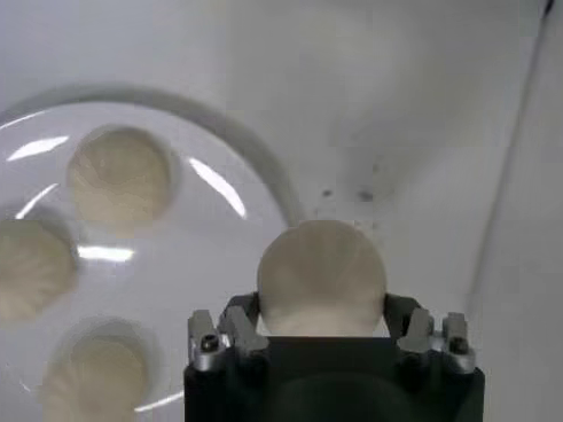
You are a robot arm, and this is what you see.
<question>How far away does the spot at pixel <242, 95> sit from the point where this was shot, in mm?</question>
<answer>369 mm or so.</answer>
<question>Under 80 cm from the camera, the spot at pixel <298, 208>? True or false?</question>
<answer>True.</answer>
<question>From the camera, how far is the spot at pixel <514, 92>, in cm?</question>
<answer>The spot at pixel <514, 92> sits about 41.7 cm away.</answer>
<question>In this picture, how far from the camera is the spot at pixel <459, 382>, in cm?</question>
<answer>13.8 cm, roughly.</answer>
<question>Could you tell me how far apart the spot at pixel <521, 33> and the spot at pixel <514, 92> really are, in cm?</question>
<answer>About 6.8 cm apart.</answer>
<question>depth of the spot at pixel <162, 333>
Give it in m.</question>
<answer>Around 0.352 m.</answer>
